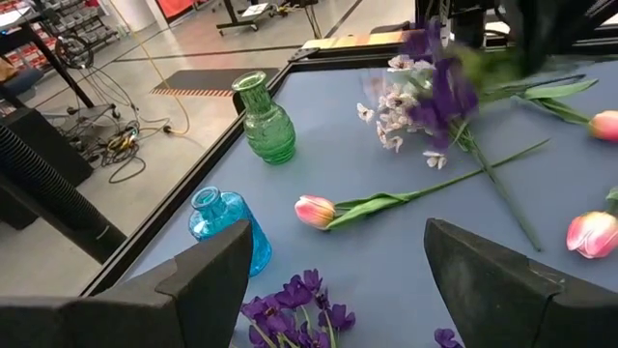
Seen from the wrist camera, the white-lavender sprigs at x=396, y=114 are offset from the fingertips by 106 mm right.
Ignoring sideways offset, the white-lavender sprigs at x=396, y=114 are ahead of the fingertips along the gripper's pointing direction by 342 mm.
